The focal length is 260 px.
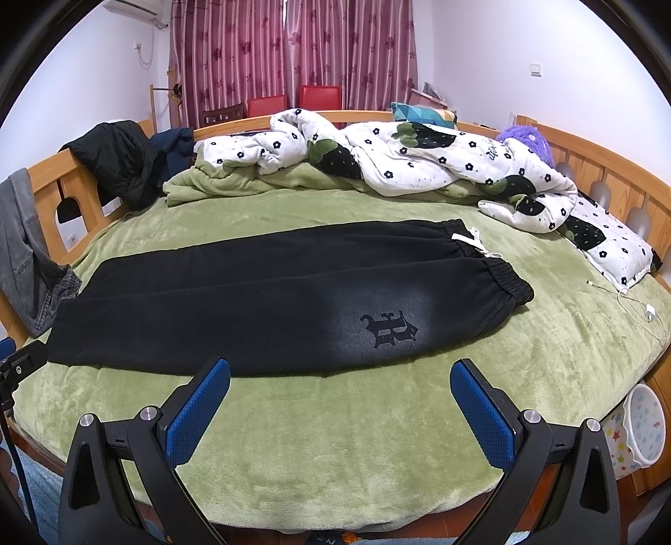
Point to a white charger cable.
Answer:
[651,312]

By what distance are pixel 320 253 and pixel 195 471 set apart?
0.415 m

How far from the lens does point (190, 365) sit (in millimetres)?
285

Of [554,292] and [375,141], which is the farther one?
[375,141]

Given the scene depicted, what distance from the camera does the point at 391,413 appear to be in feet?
0.832

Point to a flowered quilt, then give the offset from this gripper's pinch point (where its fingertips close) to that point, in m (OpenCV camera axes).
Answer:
[420,163], offset (0.248, -0.413, 0.580)

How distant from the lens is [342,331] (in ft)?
1.068

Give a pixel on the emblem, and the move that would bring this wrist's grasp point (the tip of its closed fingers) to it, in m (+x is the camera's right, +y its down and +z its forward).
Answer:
(389,328), offset (0.063, 0.020, 0.200)

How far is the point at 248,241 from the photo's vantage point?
53.3 cm

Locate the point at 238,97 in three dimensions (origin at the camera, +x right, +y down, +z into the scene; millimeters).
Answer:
(-915, -1700, 1748)

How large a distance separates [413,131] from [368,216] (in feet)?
1.321

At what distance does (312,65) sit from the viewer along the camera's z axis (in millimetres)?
1676

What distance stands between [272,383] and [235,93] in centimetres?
249.5

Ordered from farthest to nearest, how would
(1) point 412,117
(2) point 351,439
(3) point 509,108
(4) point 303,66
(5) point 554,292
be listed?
(4) point 303,66
(3) point 509,108
(1) point 412,117
(5) point 554,292
(2) point 351,439

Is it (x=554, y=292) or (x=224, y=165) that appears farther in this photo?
(x=224, y=165)

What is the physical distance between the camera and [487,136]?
3.315 ft

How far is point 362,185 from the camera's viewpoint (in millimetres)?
777

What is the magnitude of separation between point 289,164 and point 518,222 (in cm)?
73.5

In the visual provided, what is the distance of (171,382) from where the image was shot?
0.269 meters

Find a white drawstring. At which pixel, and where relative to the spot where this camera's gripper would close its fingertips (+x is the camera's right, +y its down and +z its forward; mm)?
(474, 242), offset (258, -120, 318)

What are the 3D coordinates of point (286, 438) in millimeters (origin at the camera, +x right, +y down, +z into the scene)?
(-55, 159, 231)
